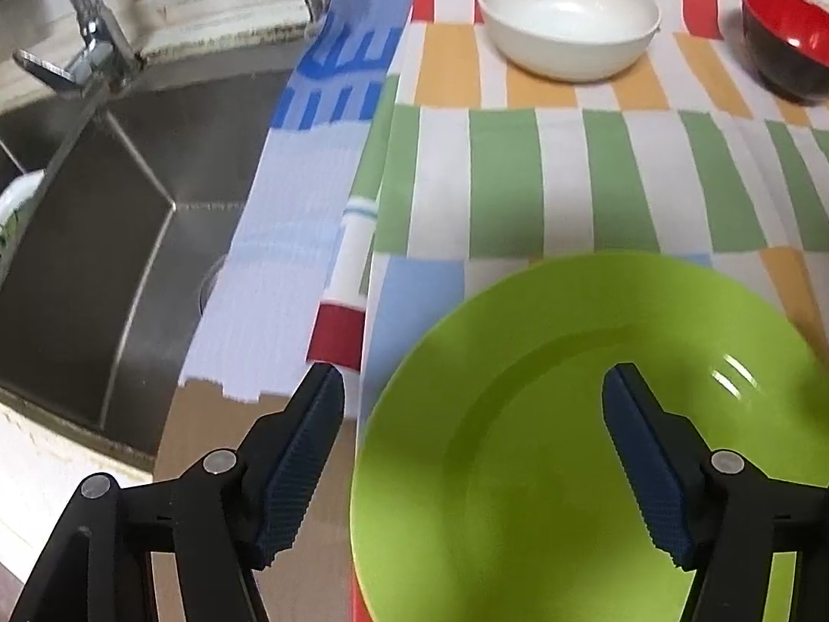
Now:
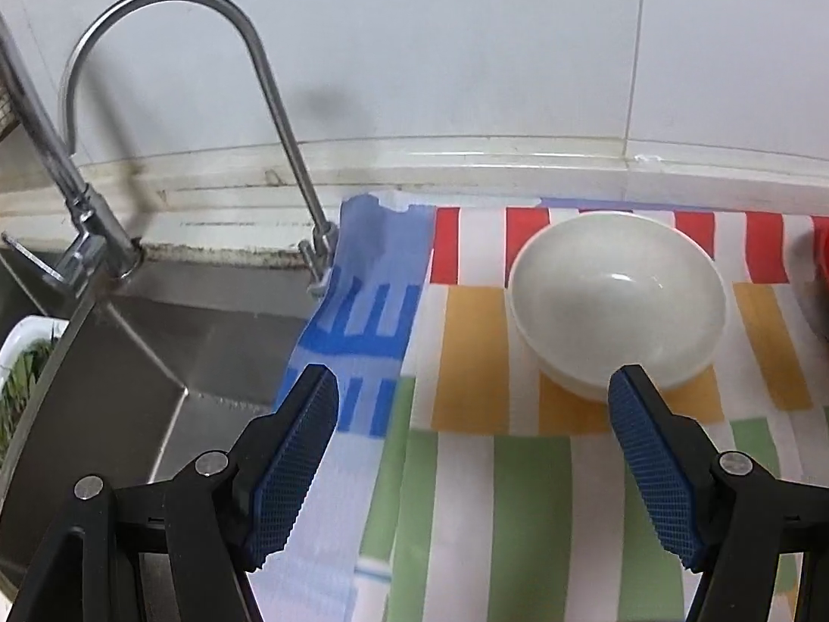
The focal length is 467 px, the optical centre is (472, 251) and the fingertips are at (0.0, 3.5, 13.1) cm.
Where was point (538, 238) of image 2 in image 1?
out of view
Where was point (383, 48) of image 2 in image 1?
out of view
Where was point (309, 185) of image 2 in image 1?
out of view
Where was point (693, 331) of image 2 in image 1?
[635, 33]
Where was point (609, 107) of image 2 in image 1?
out of view
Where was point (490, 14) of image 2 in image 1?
out of view
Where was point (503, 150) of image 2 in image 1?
out of view
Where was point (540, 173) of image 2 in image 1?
out of view
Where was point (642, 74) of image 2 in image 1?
out of view
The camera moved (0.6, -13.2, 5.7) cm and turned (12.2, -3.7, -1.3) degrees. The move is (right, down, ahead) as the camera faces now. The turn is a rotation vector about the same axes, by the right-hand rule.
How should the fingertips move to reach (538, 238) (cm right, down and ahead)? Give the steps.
In image 1: out of view, so can't triangulate
Depth by eye ~ 28.3 cm
Right of the camera = (x - centre x) * depth / focal length = (538 - 472) * 28.3 / 467 = 4.0 cm
Down from the camera = (y - centre y) * depth / focal length = (238 - 251) * 28.3 / 467 = -0.8 cm
From the fingertips = (right, down, depth) - fingertips = (4.0, -0.8, 28.3) - (0.0, 3.5, 13.1) = (4.0, -4.3, 15.2) cm
Between the fingers? no
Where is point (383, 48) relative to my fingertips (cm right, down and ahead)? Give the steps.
In image 1: out of view, so can't triangulate
Depth by eye ~ 30.9 cm
Right of the camera ~ -6.4 cm
Down from the camera ~ -14.6 cm
From the fingertips = (right, down, depth) - fingertips = (-6.4, -14.6, 30.9) - (0.0, 3.5, 13.1) = (-6.4, -18.1, 17.8) cm
Between the fingers? no
